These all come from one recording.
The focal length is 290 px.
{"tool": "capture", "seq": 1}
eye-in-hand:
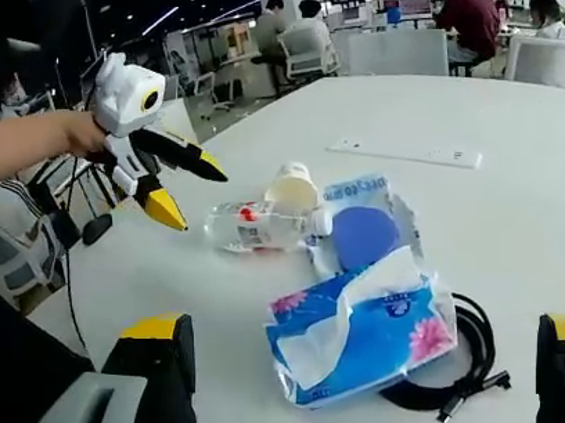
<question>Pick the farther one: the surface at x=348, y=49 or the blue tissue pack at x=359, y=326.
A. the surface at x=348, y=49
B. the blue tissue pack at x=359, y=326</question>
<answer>A</answer>
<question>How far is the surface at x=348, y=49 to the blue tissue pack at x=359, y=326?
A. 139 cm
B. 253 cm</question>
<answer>A</answer>
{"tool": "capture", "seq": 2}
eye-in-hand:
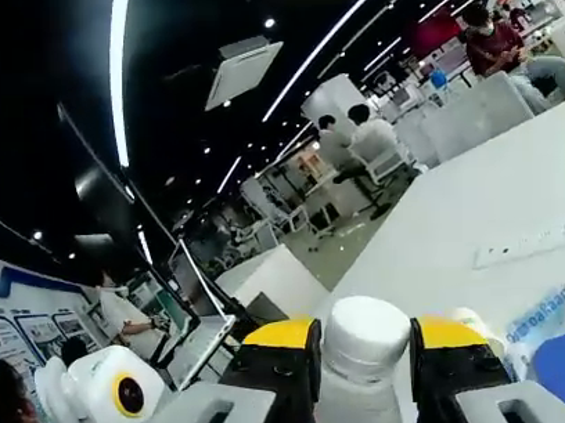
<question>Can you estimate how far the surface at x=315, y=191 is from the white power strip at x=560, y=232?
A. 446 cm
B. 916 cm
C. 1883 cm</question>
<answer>A</answer>
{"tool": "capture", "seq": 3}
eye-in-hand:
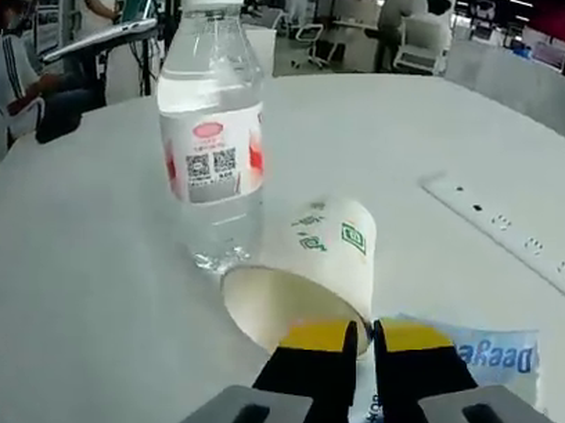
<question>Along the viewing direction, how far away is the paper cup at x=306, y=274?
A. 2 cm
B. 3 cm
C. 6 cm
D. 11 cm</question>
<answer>D</answer>
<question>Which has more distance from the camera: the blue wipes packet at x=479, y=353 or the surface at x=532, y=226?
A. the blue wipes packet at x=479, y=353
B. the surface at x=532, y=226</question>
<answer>B</answer>
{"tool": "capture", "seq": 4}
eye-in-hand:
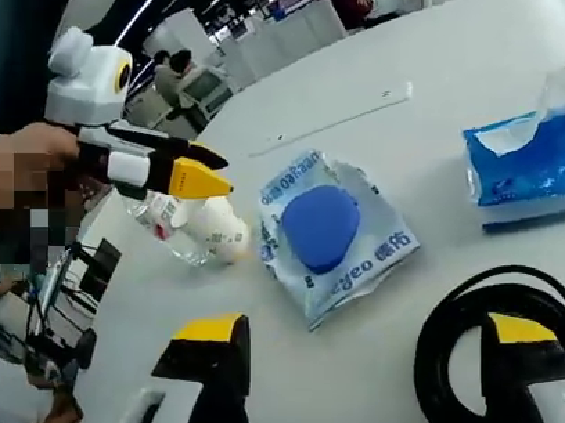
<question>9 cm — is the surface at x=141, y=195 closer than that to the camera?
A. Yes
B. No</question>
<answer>B</answer>
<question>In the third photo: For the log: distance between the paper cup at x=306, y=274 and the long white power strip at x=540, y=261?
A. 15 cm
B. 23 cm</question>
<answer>B</answer>
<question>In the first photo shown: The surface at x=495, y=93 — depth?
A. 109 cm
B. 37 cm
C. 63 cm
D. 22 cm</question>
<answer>C</answer>
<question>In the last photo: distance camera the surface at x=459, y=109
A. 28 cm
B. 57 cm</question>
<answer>A</answer>
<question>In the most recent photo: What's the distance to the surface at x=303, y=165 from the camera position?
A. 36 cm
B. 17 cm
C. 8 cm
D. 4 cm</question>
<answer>A</answer>
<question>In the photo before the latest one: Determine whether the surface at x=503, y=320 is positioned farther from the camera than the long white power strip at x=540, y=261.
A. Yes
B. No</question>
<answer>B</answer>
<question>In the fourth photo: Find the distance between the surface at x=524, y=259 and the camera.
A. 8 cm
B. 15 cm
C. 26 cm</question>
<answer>B</answer>
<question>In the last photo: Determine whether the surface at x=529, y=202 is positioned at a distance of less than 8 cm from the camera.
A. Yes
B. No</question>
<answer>B</answer>
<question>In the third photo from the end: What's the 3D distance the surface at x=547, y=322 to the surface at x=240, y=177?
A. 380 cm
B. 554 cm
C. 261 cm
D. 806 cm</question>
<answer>B</answer>
